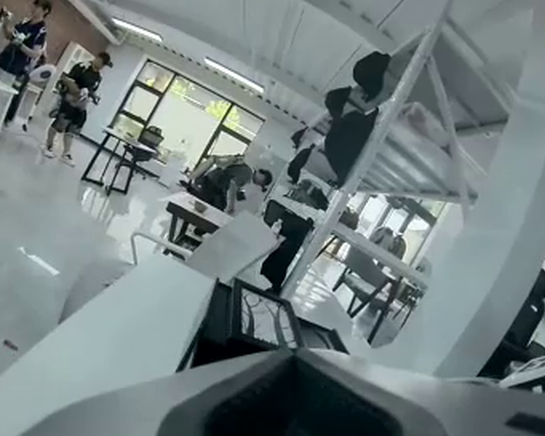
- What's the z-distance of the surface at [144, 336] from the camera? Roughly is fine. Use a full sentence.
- Along the camera's viewing axis, the surface at [144, 336] is 28 centimeters out.
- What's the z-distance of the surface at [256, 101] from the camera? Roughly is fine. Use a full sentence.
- Along the camera's viewing axis, the surface at [256, 101] is 416 centimeters out.
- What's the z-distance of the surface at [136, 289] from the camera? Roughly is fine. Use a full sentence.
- Along the camera's viewing axis, the surface at [136, 289] is 36 centimeters out.
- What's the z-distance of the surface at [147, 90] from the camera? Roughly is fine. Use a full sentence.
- Along the camera's viewing axis, the surface at [147, 90] is 403 centimeters out.
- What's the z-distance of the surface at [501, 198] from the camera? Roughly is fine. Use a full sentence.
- Along the camera's viewing axis, the surface at [501, 198] is 58 centimeters out.
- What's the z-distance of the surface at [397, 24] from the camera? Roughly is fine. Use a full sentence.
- Along the camera's viewing axis, the surface at [397, 24] is 166 centimeters out.
